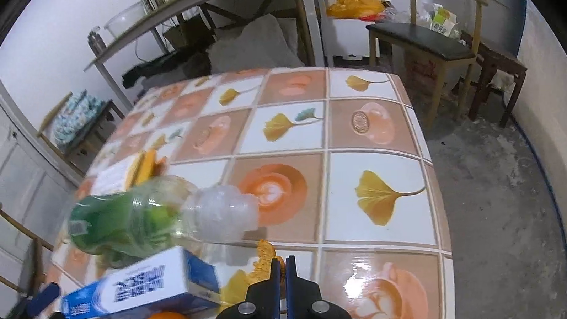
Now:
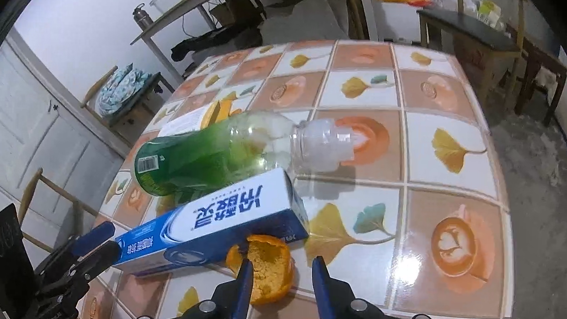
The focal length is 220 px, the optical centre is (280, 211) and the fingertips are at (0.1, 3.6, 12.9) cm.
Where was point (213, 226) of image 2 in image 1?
[129, 301]
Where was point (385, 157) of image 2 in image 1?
[300, 213]
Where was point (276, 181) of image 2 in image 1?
[174, 261]
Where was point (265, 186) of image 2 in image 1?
[166, 266]
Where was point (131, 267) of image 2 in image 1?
out of view
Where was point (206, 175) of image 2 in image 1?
[125, 244]
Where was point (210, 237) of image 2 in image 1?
[129, 310]
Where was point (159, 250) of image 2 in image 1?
[95, 317]
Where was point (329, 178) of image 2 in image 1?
[240, 242]
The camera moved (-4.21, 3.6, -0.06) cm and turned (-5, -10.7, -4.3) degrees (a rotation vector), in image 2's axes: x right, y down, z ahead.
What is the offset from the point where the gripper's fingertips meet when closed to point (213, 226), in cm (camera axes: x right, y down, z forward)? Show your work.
In image 1: (129, 301)
Lens distortion: too large to triangulate
Depth by eye: about 14.3 cm
Right of the camera = (x - centre x) * depth / focal length = (213 - 280) * 14.3 / 220 = -4.4 cm
Down from the camera = (y - centre y) * depth / focal length = (226 - 211) * 14.3 / 220 = 1.0 cm
From the fingertips = (right, down, depth) - fingertips = (-4.4, 1.0, 14.3) - (0.1, 3.6, 12.9) = (-4.5, -2.6, 1.4) cm
Would closing now pinch that exact spot? no
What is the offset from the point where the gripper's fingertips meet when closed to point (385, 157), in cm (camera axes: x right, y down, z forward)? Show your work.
In image 1: (300, 213)
Lens distortion: too large to triangulate
Depth by eye: about 17.0 cm
Right of the camera: about 9.0 cm
Down from the camera: about -4.7 cm
From the fingertips = (right, down, depth) - fingertips = (9.0, -4.7, 17.0) - (0.1, 3.6, 12.9) = (8.9, -8.3, 4.1) cm
Would closing now pinch that exact spot? no
